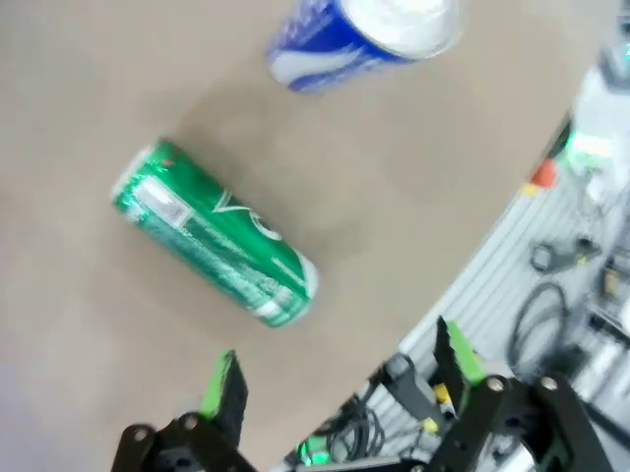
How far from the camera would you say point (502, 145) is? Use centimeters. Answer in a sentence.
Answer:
The camera sees point (502, 145) at a depth of 30.0 cm.
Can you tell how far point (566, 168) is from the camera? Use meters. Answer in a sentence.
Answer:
From the lens, point (566, 168) is about 0.503 m away.
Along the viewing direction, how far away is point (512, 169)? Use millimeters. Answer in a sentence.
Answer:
From the viewpoint of this photo, point (512, 169) is 312 mm away.
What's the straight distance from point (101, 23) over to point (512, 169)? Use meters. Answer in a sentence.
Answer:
A straight line from point (101, 23) to point (512, 169) would be 0.370 m long.
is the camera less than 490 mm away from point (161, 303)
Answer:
yes
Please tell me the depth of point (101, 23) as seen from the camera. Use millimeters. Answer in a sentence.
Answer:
Seen from the camera, point (101, 23) lies at a depth of 174 mm.
